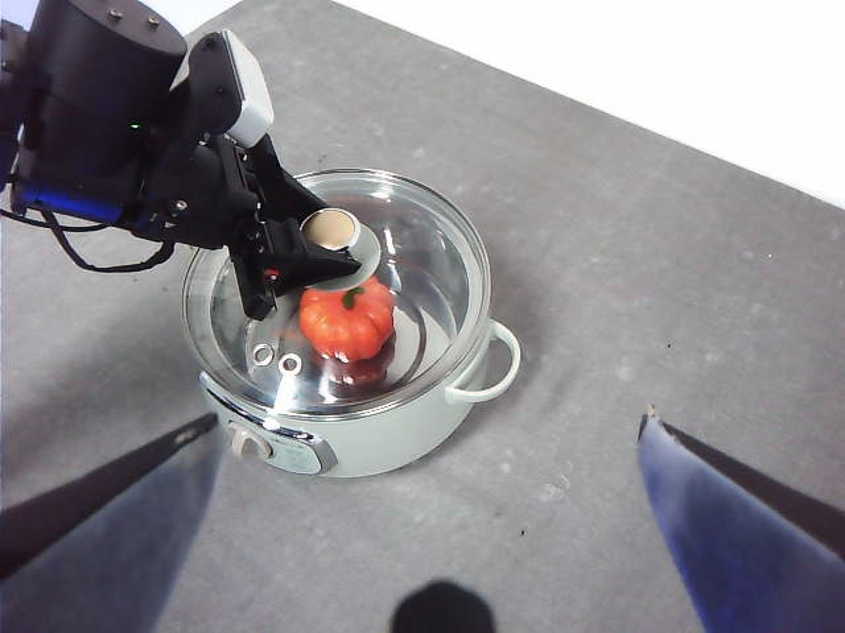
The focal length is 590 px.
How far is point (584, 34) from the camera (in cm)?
74.1
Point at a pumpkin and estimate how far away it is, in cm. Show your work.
Pixel: (346, 319)
Edge pixels: (302, 334), (394, 314)
Span in the image = sqrt((394 - 302)^2 + (334 - 314)^2) = 94 px
True span: about 8.0 cm
Distance = focal length * true span / span in the image = 590 * 8.0 / 94 = 50.2 cm
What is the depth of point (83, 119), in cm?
28.7
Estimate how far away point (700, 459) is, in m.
0.11
